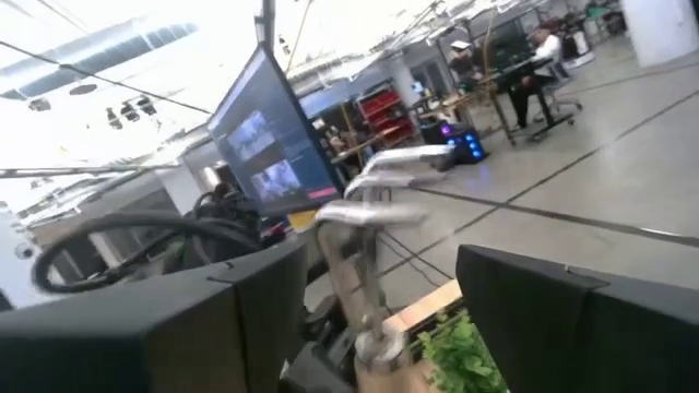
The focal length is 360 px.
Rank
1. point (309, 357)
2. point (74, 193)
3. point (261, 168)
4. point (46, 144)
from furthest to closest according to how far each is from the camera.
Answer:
point (74, 193) > point (46, 144) > point (261, 168) > point (309, 357)

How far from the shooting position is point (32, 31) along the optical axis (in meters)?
2.923

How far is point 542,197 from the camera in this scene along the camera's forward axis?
3.066 meters

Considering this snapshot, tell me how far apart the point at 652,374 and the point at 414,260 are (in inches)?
121.28

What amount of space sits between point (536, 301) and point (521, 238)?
2.818 meters

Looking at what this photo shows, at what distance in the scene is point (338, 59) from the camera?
4.964m

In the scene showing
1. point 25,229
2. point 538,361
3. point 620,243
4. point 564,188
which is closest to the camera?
point 538,361

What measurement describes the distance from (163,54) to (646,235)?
410.7cm

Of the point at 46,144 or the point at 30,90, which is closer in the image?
the point at 30,90

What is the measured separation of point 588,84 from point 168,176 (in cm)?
613.3

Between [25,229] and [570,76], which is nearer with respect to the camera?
[25,229]

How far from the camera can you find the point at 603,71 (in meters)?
5.287

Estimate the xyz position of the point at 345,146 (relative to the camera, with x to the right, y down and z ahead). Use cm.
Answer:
(-5.8, -72.7, 500.1)

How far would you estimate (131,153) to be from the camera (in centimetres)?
445.8

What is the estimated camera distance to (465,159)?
493.5cm

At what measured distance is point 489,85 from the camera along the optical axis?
4670mm

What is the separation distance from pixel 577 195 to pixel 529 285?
3254mm

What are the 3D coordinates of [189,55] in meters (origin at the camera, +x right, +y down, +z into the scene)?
(-1.620, -1.450, 3.568)

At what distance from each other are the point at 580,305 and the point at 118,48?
4046mm

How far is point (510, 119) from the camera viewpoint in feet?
16.444

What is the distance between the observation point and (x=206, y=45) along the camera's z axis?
3.569 meters

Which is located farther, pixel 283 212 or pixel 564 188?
pixel 564 188

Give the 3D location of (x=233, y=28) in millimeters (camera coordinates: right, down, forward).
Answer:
(-1169, -1702, 3542)
